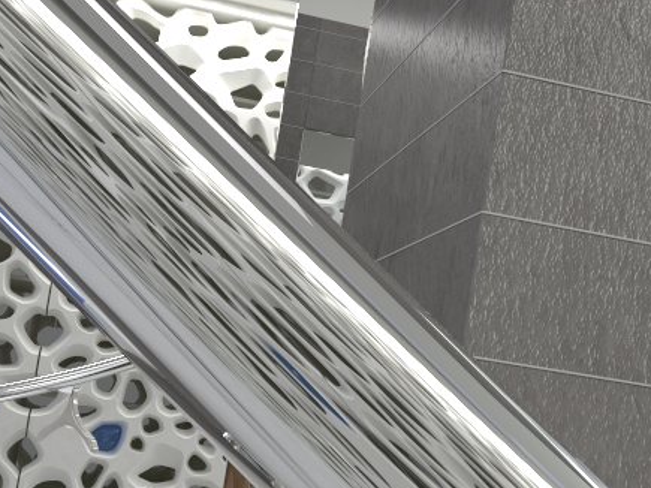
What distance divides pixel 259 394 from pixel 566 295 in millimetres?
952

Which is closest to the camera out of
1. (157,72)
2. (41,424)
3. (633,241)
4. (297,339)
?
(297,339)

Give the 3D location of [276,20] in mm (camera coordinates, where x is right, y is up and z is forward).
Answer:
(-211, 980, 5976)

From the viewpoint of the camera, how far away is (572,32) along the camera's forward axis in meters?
1.25

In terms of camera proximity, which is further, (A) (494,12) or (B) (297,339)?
(A) (494,12)

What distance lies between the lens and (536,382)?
121 cm

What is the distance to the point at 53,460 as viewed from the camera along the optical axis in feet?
18.6

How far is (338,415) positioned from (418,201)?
1.21 m

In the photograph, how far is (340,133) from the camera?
370 centimetres

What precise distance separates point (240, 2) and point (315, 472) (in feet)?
18.9

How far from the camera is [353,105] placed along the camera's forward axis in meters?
3.71

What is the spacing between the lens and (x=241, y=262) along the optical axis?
30cm

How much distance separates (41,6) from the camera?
319 millimetres

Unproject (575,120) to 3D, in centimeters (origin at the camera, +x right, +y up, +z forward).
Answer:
(23, 12, 124)

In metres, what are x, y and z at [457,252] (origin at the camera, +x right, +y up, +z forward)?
(0.13, -0.01, 1.28)

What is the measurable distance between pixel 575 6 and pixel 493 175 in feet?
0.60

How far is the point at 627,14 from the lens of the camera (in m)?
1.26

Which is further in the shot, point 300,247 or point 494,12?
point 494,12

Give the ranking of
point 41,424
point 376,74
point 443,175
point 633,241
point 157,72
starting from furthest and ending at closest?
point 41,424, point 376,74, point 443,175, point 633,241, point 157,72

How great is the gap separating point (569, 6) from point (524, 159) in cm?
15

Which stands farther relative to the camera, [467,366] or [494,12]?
[494,12]

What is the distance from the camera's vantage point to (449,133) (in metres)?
1.40

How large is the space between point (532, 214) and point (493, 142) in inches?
3.0
